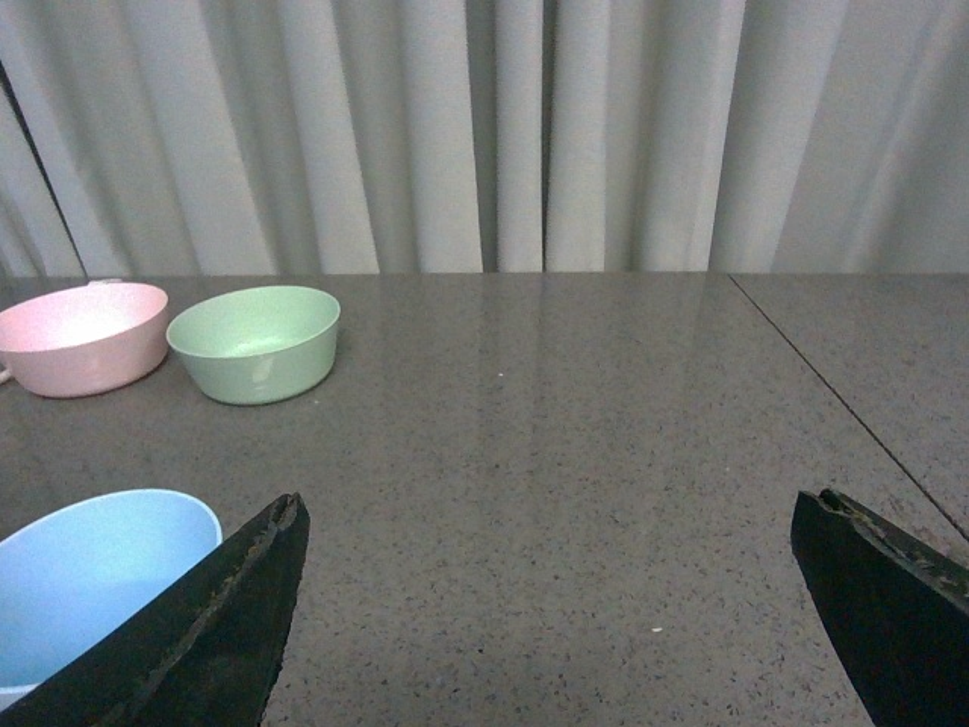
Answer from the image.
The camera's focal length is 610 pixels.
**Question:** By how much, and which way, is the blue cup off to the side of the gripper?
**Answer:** 6.1 inches left

